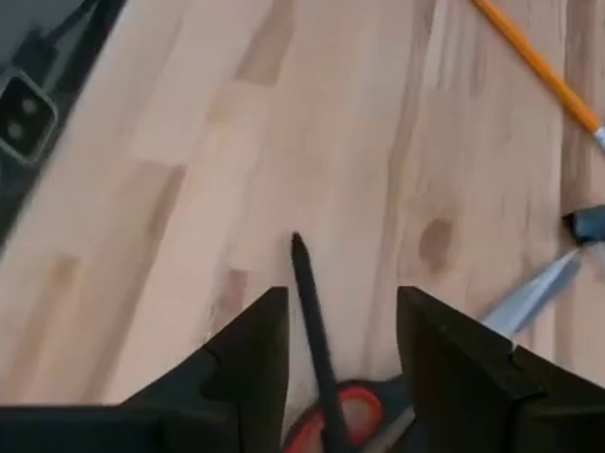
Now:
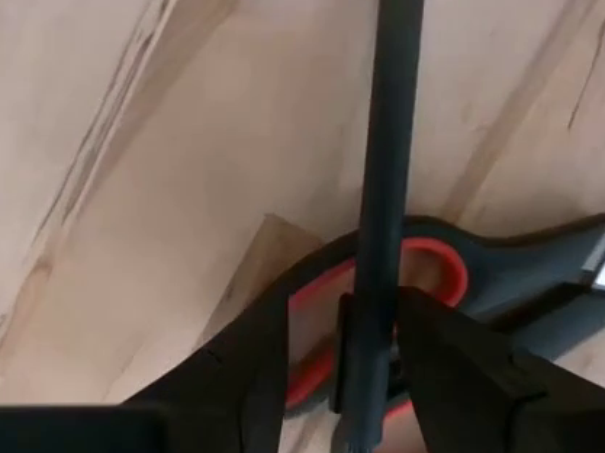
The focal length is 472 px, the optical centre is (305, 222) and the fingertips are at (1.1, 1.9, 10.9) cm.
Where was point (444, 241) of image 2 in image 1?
[364, 387]
